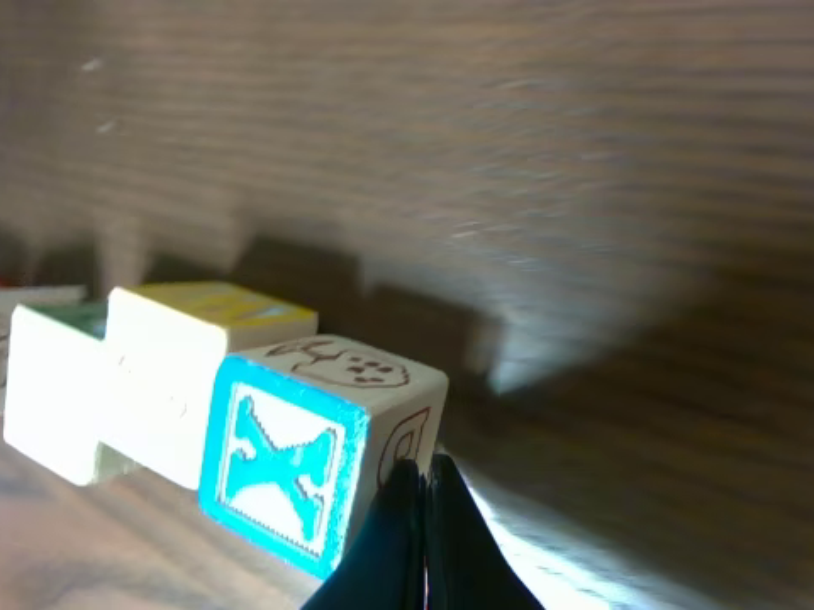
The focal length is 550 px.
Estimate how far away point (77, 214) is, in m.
0.151
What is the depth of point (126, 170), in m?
0.141
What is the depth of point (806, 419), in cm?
8.1
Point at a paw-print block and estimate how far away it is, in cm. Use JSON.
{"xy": [326, 405], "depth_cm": 8.1}
